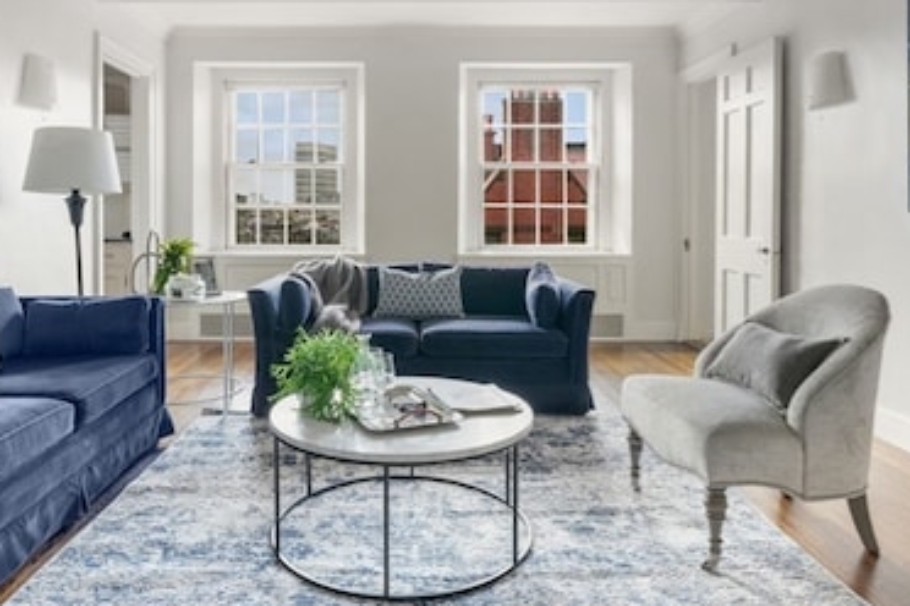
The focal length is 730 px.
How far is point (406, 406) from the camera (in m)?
2.232
